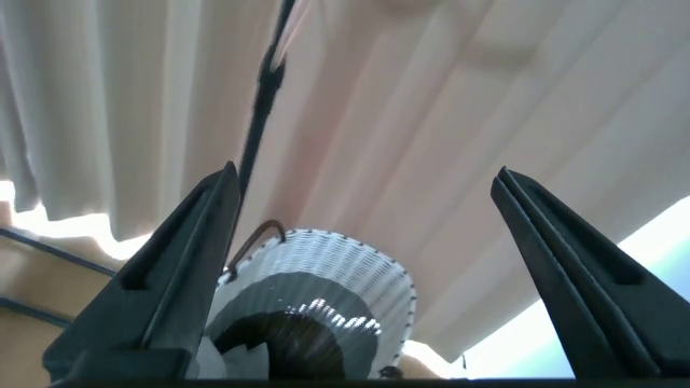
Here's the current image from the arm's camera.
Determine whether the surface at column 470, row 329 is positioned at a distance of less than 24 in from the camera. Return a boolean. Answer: False
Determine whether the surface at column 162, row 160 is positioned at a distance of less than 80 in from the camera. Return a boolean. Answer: True
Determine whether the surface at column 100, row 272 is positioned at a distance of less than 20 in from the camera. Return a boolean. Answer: False
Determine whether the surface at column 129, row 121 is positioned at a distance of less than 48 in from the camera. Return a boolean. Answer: True
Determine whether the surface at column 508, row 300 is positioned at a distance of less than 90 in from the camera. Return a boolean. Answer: True
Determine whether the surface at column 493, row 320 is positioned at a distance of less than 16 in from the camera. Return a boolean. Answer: False
